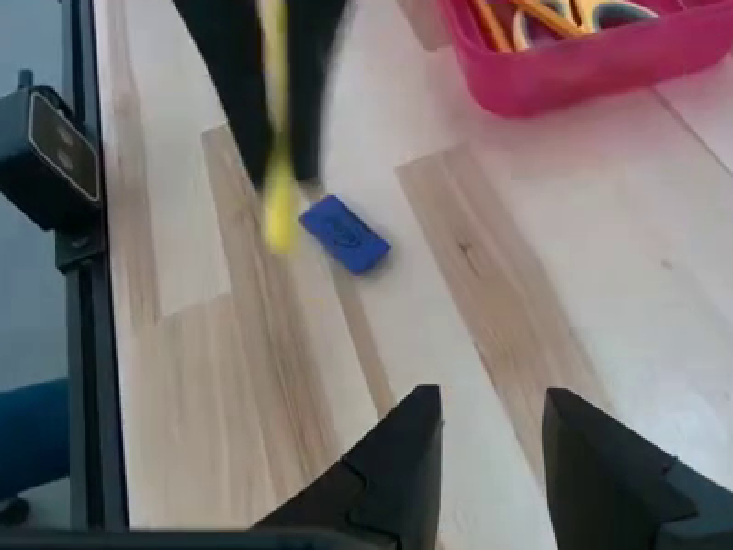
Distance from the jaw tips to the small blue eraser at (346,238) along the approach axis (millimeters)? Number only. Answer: 158
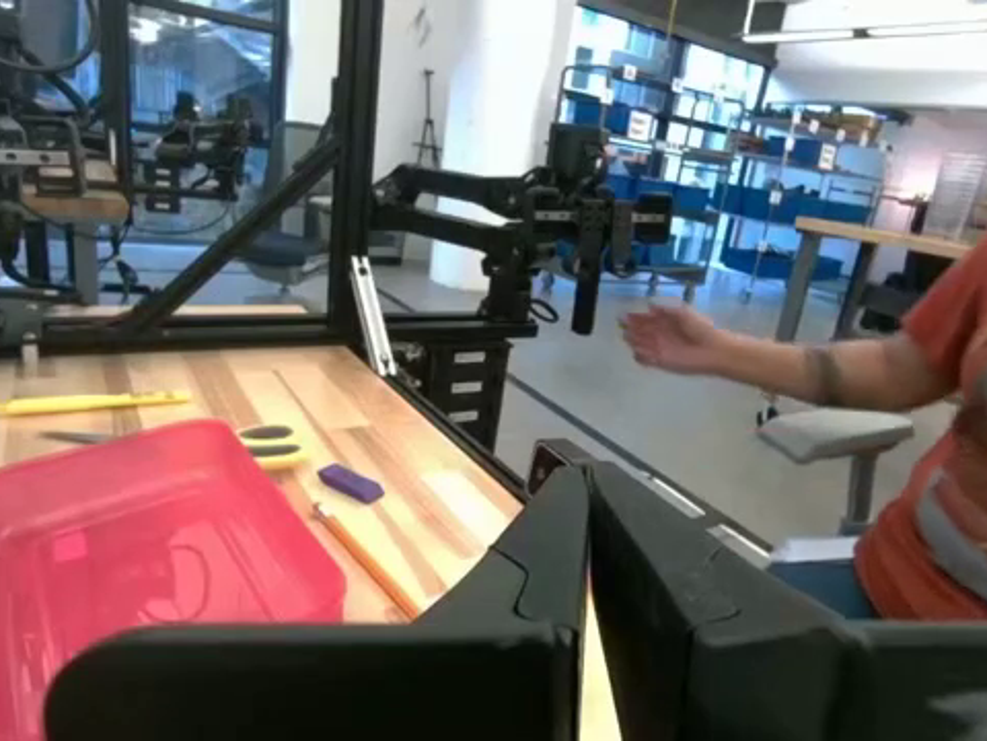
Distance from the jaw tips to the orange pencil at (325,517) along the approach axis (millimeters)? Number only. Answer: 286
